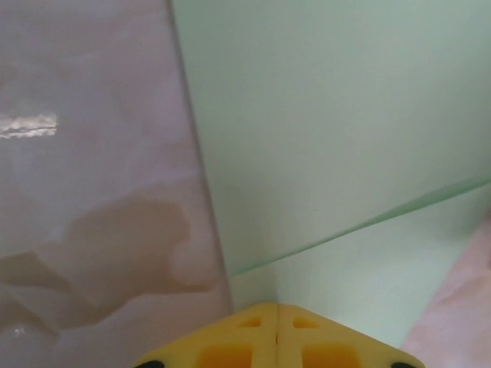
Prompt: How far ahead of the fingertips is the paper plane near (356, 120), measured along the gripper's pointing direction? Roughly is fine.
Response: 2 centimetres

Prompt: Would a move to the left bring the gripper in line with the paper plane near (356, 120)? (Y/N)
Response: N

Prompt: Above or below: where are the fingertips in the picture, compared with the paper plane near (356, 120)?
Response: below

